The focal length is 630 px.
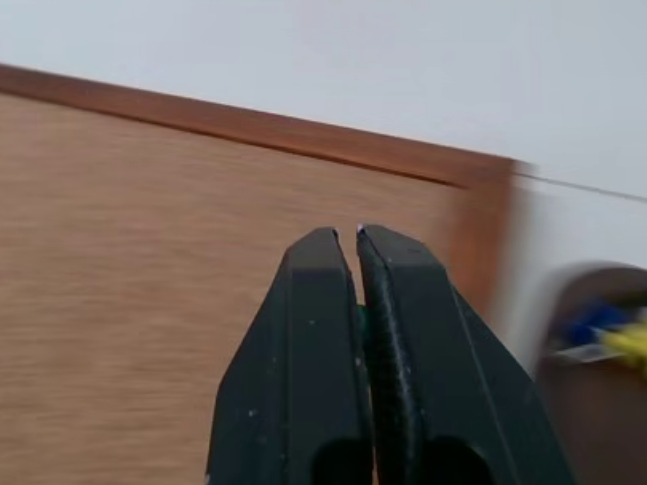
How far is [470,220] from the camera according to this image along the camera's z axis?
19.7cm

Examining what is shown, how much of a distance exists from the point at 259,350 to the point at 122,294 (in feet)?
0.385

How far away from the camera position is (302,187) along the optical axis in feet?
0.687

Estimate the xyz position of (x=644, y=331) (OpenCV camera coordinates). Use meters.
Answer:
(0.089, 0.024, 0.183)

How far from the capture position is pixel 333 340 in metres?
0.068

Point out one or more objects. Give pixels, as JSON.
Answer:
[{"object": "tray", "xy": [614, 445]}]

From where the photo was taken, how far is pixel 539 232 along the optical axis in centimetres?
22.2

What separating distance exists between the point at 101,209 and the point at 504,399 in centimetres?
16.6

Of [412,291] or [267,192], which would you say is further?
[267,192]

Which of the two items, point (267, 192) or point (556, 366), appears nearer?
point (556, 366)

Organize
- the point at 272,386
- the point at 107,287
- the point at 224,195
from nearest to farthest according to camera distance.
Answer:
1. the point at 272,386
2. the point at 107,287
3. the point at 224,195

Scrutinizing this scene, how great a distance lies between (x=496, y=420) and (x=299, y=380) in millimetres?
19

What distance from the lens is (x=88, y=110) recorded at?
24.6 centimetres

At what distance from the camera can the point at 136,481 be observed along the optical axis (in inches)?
5.44

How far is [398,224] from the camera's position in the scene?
0.196 m

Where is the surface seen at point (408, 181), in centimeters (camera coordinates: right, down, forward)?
(2.8, -2.1, 21.1)

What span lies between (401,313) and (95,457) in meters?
0.099

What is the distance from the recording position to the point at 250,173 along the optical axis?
21.5cm
